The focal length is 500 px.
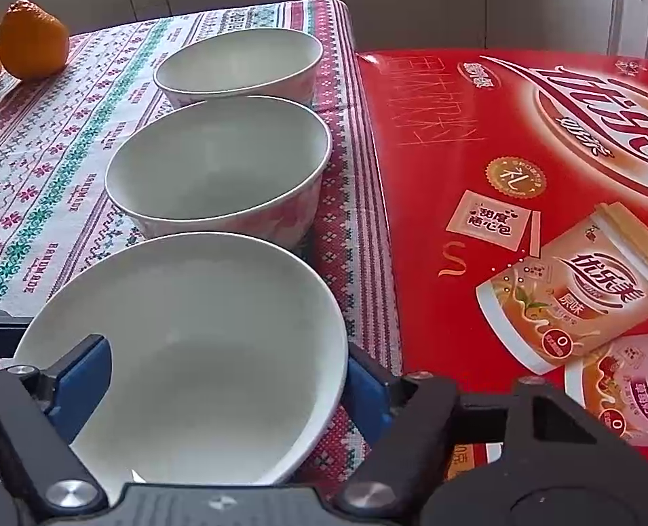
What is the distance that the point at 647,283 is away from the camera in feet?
0.787

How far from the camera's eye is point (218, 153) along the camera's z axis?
0.896ft

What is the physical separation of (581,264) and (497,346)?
0.250ft

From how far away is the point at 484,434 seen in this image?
0.294ft

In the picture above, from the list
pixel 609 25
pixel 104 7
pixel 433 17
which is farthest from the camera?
pixel 433 17

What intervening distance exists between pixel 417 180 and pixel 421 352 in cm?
12.3

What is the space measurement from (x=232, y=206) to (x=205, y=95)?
2.57 inches

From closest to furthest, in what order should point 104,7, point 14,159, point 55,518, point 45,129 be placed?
point 55,518 → point 14,159 → point 45,129 → point 104,7

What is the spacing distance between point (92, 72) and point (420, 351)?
435 mm

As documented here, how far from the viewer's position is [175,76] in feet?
1.062

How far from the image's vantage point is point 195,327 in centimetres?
16.7

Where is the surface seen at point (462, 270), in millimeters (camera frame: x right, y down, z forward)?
(73, 5, 258)

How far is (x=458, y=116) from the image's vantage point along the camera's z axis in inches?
13.89

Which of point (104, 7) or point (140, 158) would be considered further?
point (104, 7)

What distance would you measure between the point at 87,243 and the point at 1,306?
64 millimetres

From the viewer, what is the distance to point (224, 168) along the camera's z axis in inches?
10.82

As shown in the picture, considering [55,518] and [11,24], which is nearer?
[55,518]

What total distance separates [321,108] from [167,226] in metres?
0.199

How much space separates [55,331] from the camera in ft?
0.485

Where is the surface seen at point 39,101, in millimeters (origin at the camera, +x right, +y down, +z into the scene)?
(-278, -161, 425)

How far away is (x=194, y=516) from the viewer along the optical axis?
51 mm

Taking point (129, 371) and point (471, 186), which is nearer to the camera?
point (129, 371)

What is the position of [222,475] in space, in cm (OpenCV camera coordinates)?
(-2.8, 6.5, 14.3)
